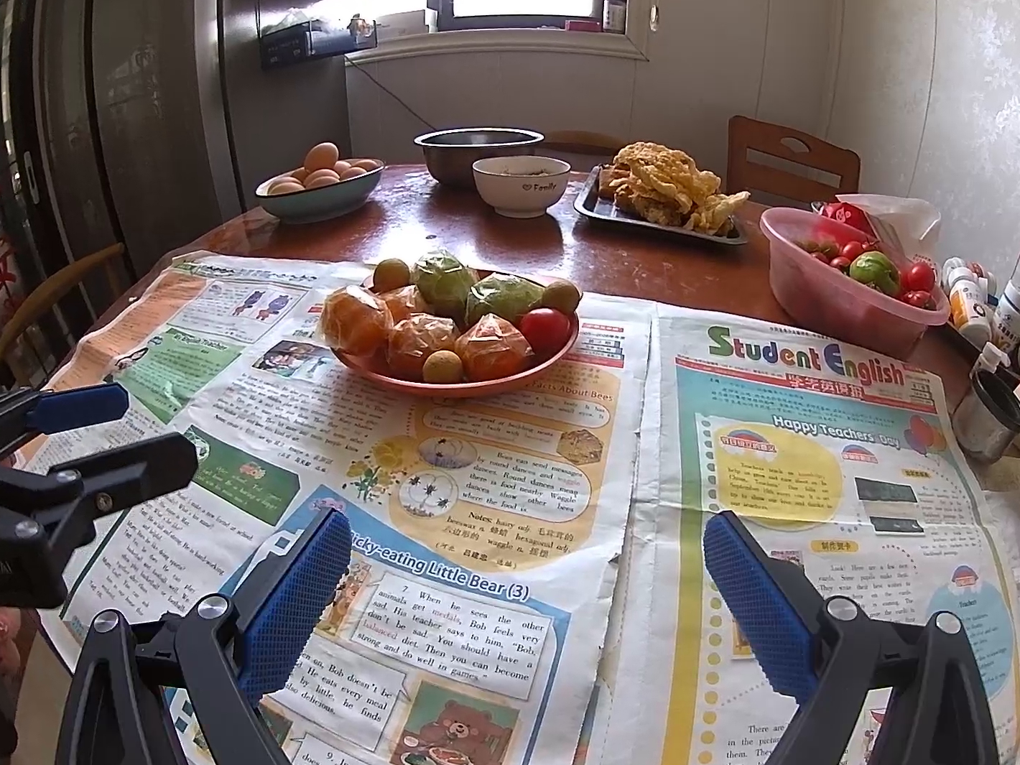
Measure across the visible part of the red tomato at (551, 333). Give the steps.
True span ≈ 2.7 cm
Edges: (537, 309), (560, 348)
Apparent span = √((560 − 537)² + (348 − 309)²) = 45 px
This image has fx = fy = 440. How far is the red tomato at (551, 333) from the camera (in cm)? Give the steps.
Depth = focal length × true span ÷ apparent span = 440 × 2.7 ÷ 45 = 26.4 cm
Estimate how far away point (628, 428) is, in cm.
23.8
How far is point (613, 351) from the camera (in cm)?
28.6
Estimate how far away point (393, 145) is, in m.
1.190
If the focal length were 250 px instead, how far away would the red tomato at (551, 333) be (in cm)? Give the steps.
Depth = focal length × true span ÷ apparent span = 250 × 2.7 ÷ 45 = 15.0 cm
